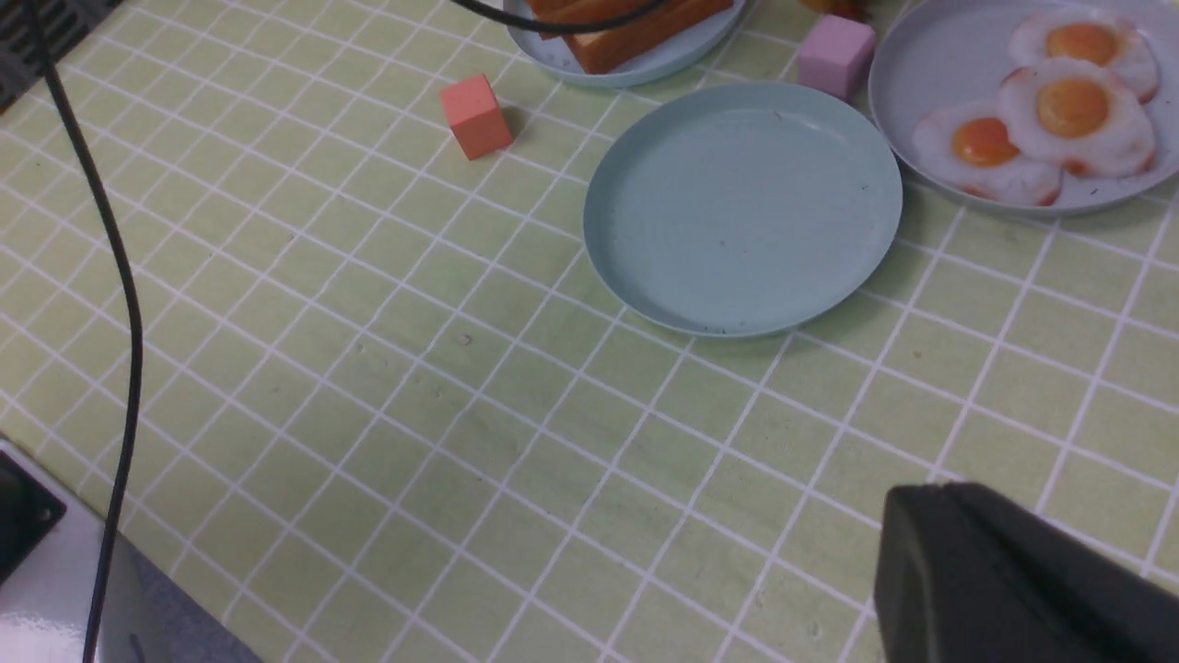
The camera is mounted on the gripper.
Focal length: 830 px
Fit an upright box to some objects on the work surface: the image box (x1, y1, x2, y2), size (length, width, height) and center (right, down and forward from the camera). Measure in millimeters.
- red block: [440, 75, 513, 160]; [39, 35, 35]; [-76, -145, 580] mm

